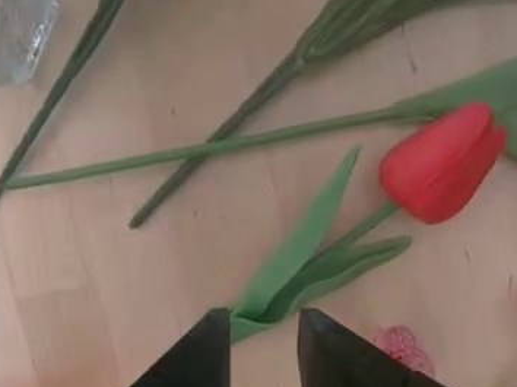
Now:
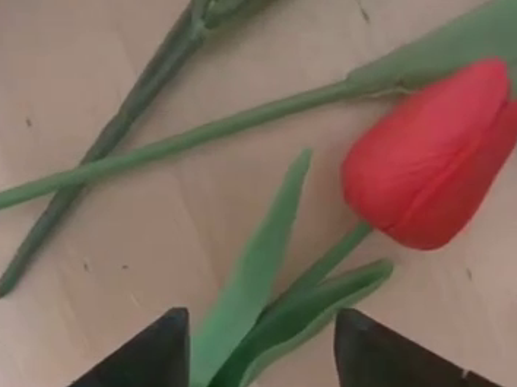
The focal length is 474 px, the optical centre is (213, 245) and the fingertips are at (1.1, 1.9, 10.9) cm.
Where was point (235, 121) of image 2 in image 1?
[314, 126]
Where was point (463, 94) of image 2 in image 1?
[459, 123]
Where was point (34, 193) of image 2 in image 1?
[165, 158]
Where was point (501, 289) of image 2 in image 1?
[491, 270]
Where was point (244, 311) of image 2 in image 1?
[293, 261]
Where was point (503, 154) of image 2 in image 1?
[486, 166]
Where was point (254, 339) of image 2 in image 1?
[302, 275]
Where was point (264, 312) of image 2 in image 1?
[308, 262]
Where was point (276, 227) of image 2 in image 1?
[328, 201]
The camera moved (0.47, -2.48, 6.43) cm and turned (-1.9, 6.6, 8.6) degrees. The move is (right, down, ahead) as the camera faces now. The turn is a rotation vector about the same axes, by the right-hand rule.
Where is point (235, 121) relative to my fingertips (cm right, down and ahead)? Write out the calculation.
Match in image 1: (314, 126)
Lens distortion: small
Corrected for the turn = (314, 126) rotated by (1.9, -6.6, -8.6) degrees = (239, 102)
Shift in y = 102 - 121 = -19 px
Pixels from centre = 102 - 245 = -143 px
Depth = (focal length × move down - pixels from centre × move ahead) / shift = (474 × (-2.48) - (-143) × 6.43) / (-19) = (-1175.52 - (-919.49)) / (-19) = -256.03 / (-19) = 13.5 cm
Right of the camera = (x - centre x) × depth / focal length = (235 - 213) × 13.5 / 474 = 0.6 cm
Down from the camera = (y - centre y) × depth / focal length = (121 - 245) × 13.5 / 474 = -3.5 cm
From the fingertips = (right, down, depth) - fingertips = (0.6, -3.5, 13.5) - (1.1, 1.9, 10.9) = (-0.5, -5.4, 2.6) cm
Between the fingers? no
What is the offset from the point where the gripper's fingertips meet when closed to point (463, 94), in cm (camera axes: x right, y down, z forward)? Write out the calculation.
Match in image 1: (459, 123)
Lens distortion: small
Corrected for the turn = (459, 123) rotated by (1.9, -6.6, -8.6) degrees = (375, 82)
Shift in x = 375 - 463 = -88 px
Pixels from centre = 375 - 213 = 162 px
Depth = (focal length × move right - pixels from centre × move ahead) / shift = (474 × 0.47 - 162 × 6.43) / (-88) = (222.78 - 1041.66) / (-88) = -818.88 / (-88) = 9.3 cm
Right of the camera = (x - centre x) × depth / focal length = (463 - 213) × 9.3 / 474 = 4.9 cm
Down from the camera = (y - centre y) × depth / focal length = (94 - 245) × 9.3 / 474 = -3.0 cm
From the fingertips = (right, down, depth) - fingertips = (4.9, -3.0, 9.3) - (1.1, 1.9, 10.9) = (3.8, -4.9, -1.6) cm
Between the fingers? no
